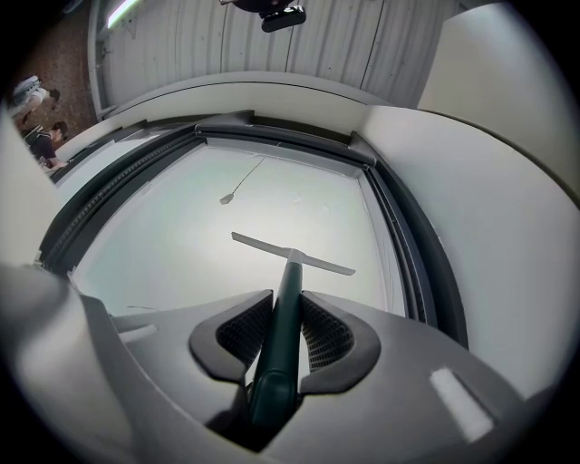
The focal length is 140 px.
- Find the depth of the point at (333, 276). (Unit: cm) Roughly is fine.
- 25 centimeters.
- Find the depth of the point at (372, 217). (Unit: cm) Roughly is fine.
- 37 centimeters.
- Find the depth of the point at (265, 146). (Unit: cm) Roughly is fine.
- 50 centimeters.
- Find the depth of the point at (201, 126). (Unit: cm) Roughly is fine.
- 47 centimeters.
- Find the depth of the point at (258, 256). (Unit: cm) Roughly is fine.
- 25 centimeters.
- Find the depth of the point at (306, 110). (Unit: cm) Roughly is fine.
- 89 centimeters.
